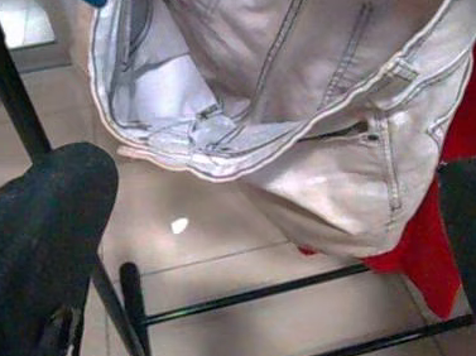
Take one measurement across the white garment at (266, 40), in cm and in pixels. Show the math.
Actual size ~ 25.9 cm
Opposite edges: (91, 38), (473, 44)
Apparent size = sqrt((473 - 91)**2 + (44 - 38)**2) = 382 px
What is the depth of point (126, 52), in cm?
40.5
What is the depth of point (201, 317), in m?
0.88
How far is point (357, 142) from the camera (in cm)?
40.0
